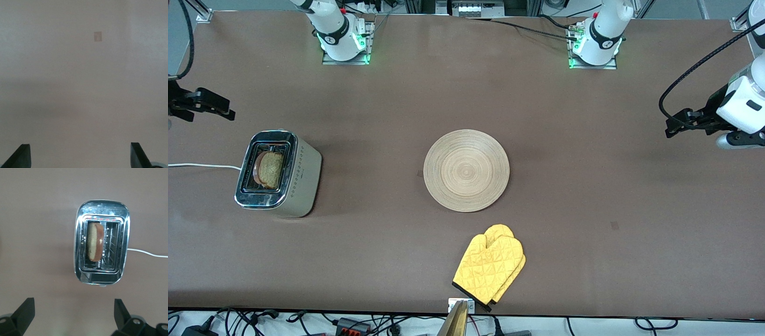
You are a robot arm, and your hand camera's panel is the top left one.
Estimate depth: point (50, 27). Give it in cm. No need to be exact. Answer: I'd say 52 centimetres.
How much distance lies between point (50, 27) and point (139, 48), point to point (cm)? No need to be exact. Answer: It's about 28 centimetres.
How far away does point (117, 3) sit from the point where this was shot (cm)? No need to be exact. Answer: The camera is 50 centimetres from point (117, 3).
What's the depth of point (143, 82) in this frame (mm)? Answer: Its depth is about 530 millimetres.
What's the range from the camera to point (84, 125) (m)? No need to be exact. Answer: It's 0.57 metres away.
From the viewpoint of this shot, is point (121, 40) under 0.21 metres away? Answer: Nope
